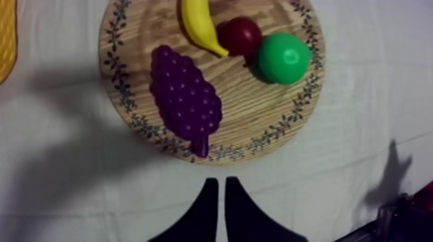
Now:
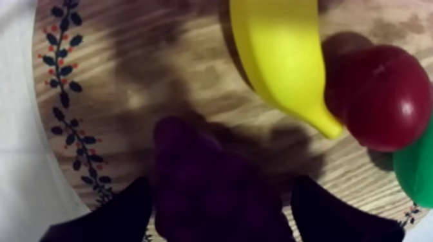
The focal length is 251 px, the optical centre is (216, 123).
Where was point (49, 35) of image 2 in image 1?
[111, 22]
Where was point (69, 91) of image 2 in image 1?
[117, 44]
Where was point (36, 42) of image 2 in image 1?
[104, 24]
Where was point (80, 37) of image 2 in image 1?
[125, 23]
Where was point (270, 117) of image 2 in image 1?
[199, 54]
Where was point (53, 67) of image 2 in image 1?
[111, 34]
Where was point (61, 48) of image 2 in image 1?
[116, 27]
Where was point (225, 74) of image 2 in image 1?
[180, 38]
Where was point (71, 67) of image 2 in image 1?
[119, 35]
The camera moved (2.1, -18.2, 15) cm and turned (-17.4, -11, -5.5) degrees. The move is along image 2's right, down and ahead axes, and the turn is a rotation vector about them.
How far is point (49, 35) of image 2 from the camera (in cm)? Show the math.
In image 1: (111, 22)
Lens distortion: too large to triangulate
Depth: about 10.6 cm
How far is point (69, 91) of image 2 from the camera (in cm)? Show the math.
In image 1: (117, 44)
Lens distortion: too large to triangulate
Depth: about 12.0 cm
